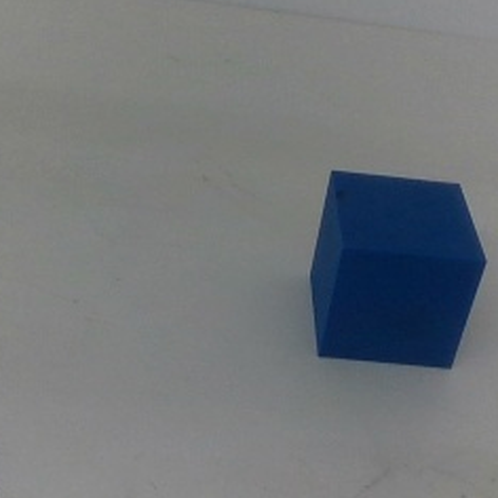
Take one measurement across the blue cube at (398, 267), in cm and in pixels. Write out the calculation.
Actual size: about 7.0 cm
Edge pixels: (388, 362), (408, 179)
Apparent size = sqrt((408 - 388)^2 + (362 - 179)^2) = 184 px
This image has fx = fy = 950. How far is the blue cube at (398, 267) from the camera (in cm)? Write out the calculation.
Depth = focal length * actual size / apparent size = 950 * 7.0 / 184 = 36.1 cm
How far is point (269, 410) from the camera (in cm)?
33.5
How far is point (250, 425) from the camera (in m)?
0.328
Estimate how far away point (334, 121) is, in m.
0.517
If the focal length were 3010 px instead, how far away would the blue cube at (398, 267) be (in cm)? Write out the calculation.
Depth = focal length * actual size / apparent size = 3010 * 7.0 / 184 = 114.5 cm
